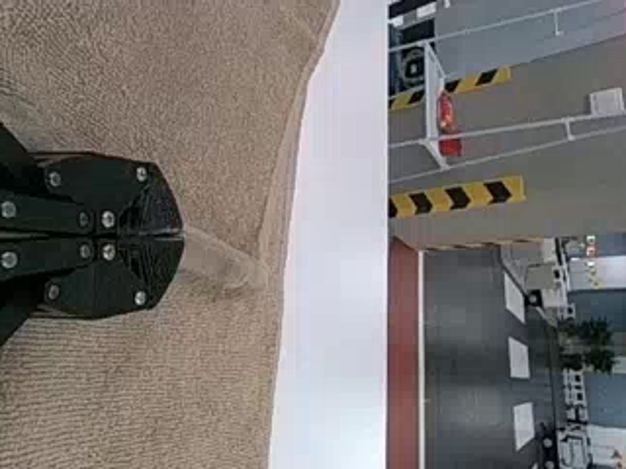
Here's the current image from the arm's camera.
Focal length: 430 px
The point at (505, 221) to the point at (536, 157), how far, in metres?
Roughly 0.449 m in a straight line.

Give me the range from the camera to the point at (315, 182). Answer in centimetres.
Estimated at 34.9 cm.

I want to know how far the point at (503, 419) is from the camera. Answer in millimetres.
About 4822 mm.

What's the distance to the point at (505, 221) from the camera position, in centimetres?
Roughly 223.2 cm.

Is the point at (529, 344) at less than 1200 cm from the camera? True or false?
True.

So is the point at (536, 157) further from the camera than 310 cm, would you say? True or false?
False.

